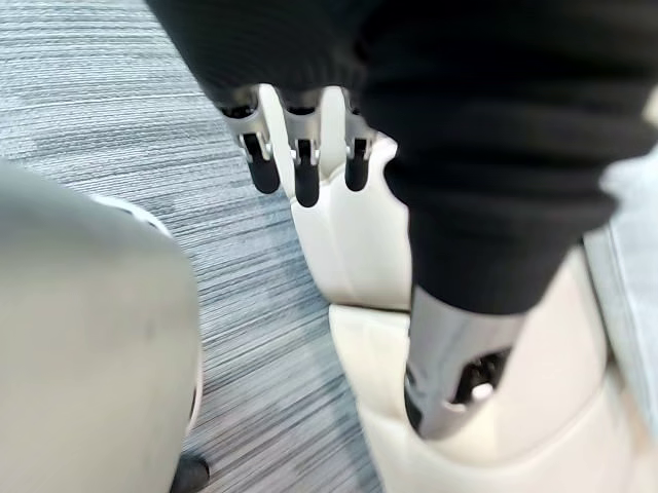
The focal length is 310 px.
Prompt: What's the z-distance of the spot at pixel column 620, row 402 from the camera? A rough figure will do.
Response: 445 mm

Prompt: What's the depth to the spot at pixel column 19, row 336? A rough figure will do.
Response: 117 mm

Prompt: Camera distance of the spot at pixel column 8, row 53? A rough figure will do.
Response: 457 mm

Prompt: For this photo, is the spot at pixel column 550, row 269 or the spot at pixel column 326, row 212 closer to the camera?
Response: the spot at pixel column 550, row 269

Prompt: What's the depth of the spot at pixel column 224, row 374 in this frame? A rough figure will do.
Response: 572 mm

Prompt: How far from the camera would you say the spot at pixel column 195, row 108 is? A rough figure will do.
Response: 588 mm

